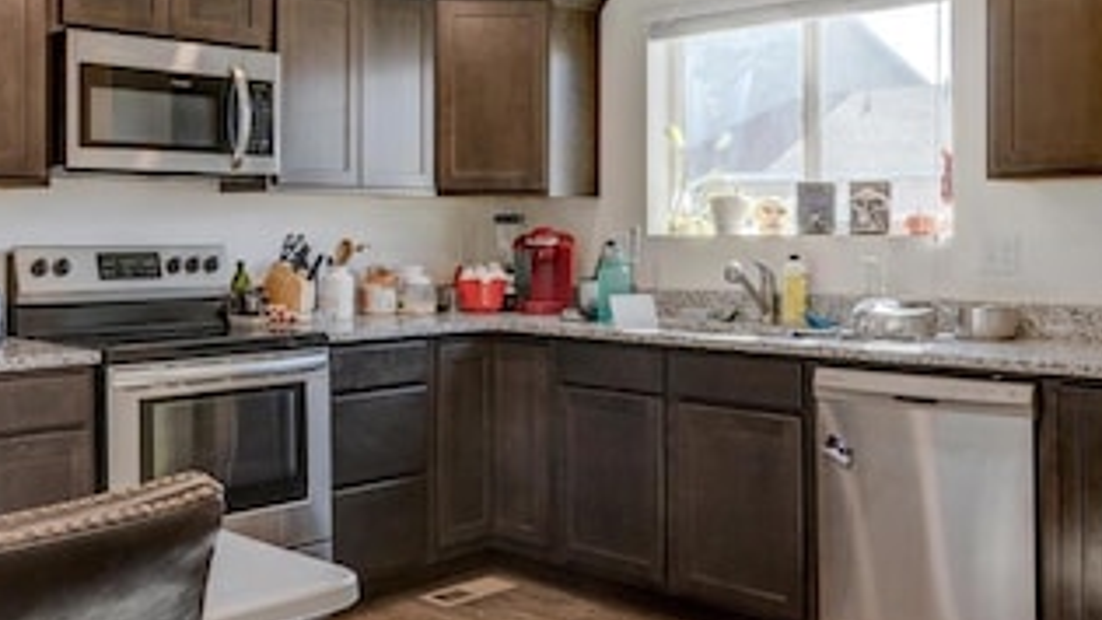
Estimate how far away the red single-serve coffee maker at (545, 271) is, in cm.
483.2
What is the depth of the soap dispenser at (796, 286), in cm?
410.2
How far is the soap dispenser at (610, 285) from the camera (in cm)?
451.6
